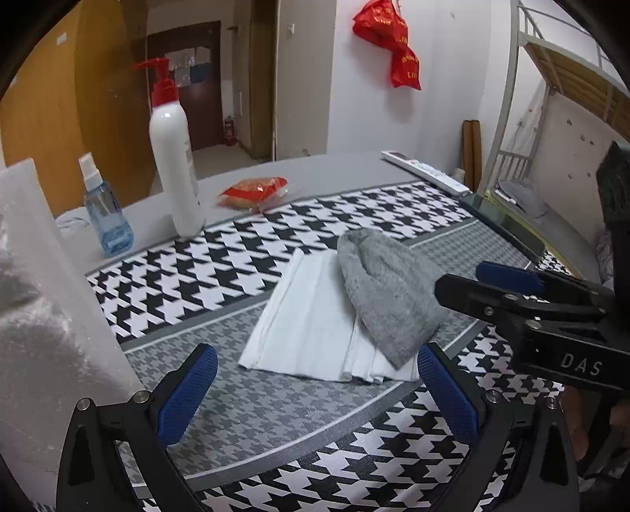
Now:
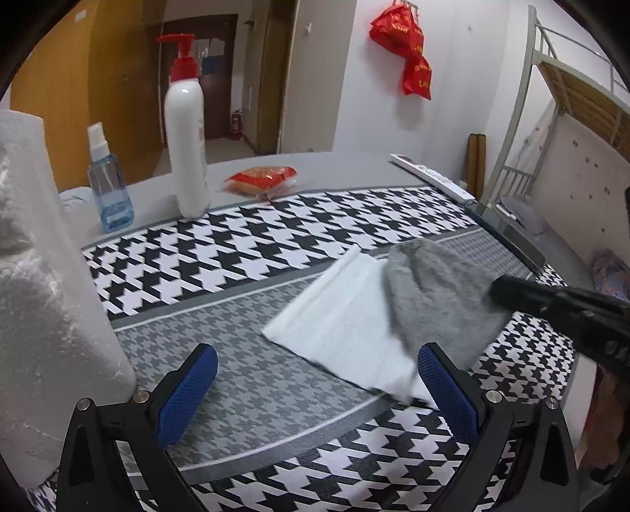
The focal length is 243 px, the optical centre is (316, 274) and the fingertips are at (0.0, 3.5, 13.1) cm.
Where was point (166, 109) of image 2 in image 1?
[151, 135]
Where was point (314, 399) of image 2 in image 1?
[312, 406]
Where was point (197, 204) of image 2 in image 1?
[192, 223]
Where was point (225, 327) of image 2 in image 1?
[226, 343]
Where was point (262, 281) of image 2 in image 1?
[258, 295]
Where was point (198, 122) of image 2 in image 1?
[184, 145]
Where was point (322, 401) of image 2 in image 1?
[319, 407]
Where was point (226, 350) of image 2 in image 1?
[228, 365]
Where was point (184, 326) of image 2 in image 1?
[188, 344]
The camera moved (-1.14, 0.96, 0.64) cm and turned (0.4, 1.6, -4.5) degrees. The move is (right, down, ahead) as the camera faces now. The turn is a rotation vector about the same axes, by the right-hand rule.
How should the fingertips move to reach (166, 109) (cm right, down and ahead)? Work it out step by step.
In image 1: (151, 135)
Lens distortion: too large to triangulate
Depth by eye: about 14.8 cm
Right of the camera: about -13.5 cm
Down from the camera: about -14.8 cm
From the fingertips = (right, down, depth) - fingertips = (-13.5, -14.8, 14.8) - (0.0, 3.5, 13.1) = (-13.5, -18.3, 1.7) cm
Would the fingertips close on that exact spot? no
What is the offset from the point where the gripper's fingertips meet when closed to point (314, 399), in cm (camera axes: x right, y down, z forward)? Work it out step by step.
In image 1: (312, 406)
Lens distortion: too large to triangulate
Depth by eye: about 12.5 cm
Right of the camera: about -0.1 cm
Down from the camera: about 7.1 cm
From the fingertips = (right, down, depth) - fingertips = (-0.1, 7.1, 12.5) - (0.0, 3.5, 13.1) = (-0.1, 3.6, -0.6) cm
Would the fingertips close on that exact spot? no
